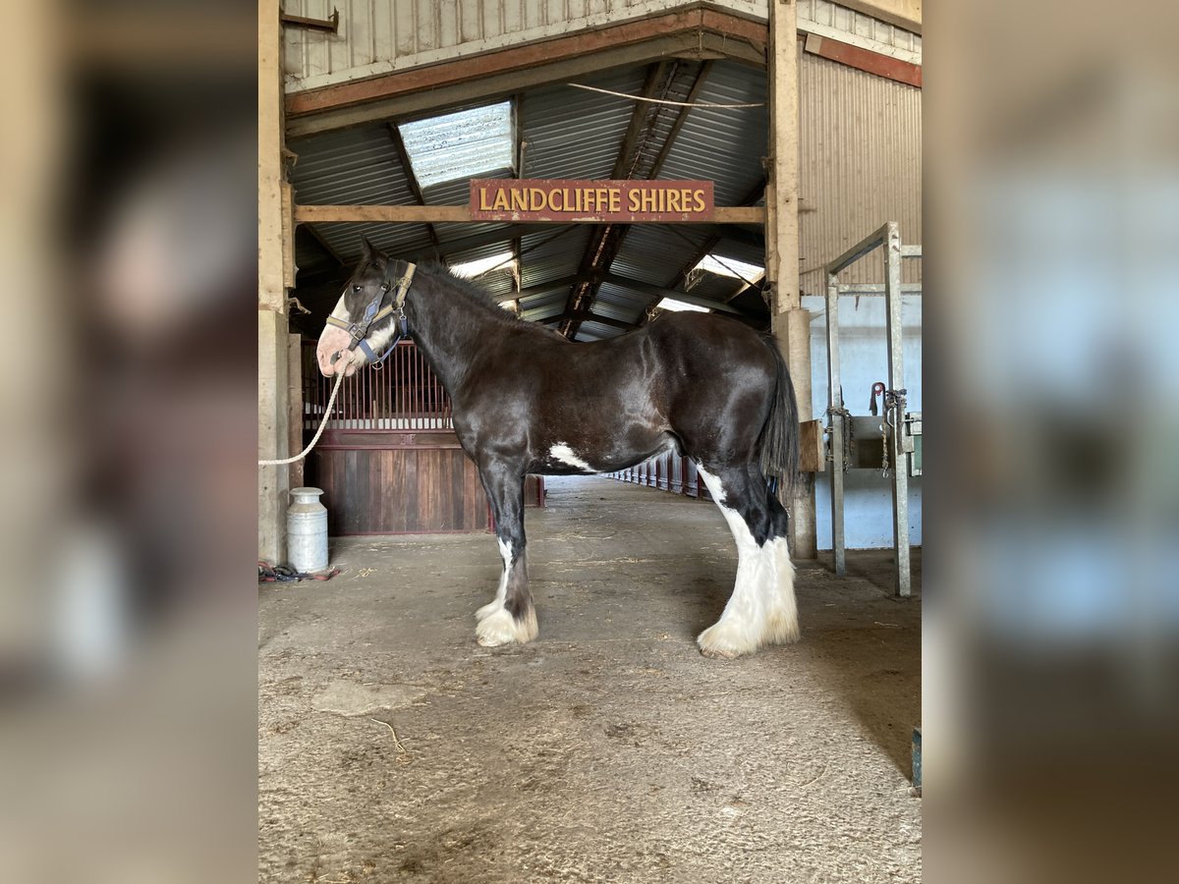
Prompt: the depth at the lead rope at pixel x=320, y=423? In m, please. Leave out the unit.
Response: 4.09

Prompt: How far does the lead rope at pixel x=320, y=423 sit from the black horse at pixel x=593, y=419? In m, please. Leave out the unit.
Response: 1.46

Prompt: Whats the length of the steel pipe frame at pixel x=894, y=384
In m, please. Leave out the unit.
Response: 2.06

